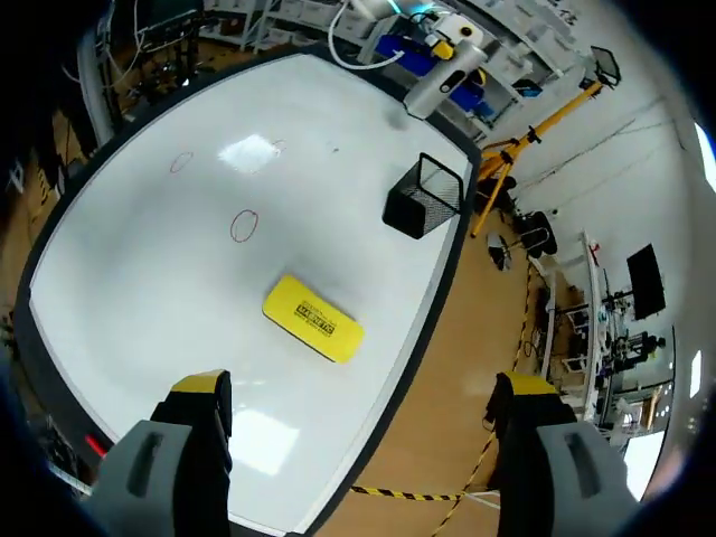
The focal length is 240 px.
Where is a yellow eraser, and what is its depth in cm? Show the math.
Location: (292, 304)
Opposite edges: (272, 290), (355, 351)
Apparent size = sqrt((355 - 272)^2 + (351 - 290)^2) = 103 px
Physical size: about 11.0 cm
Depth = focal length * physical size / apparent size = 240 * 11.0 / 103 = 25.6 cm
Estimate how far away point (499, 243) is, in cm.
181.0
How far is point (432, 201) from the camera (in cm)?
28.7
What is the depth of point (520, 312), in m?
1.75
